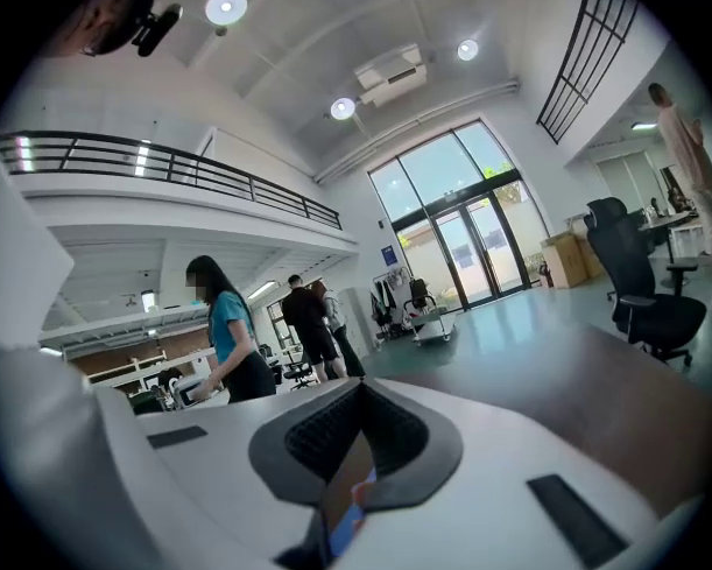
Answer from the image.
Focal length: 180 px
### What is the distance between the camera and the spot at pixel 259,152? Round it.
Close to 307 cm.

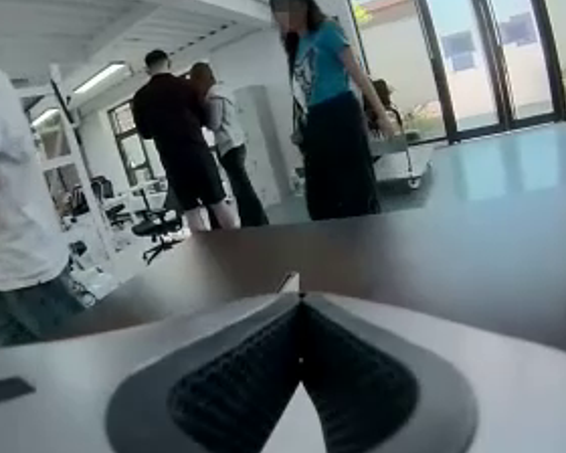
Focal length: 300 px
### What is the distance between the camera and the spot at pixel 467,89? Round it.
Close to 342 cm.

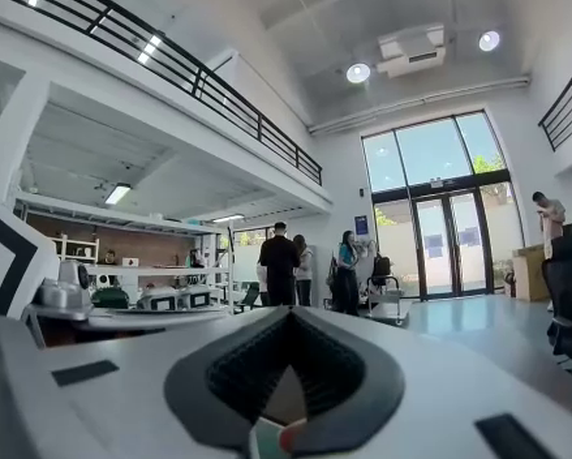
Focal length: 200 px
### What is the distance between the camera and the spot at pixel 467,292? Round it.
Close to 339 cm.

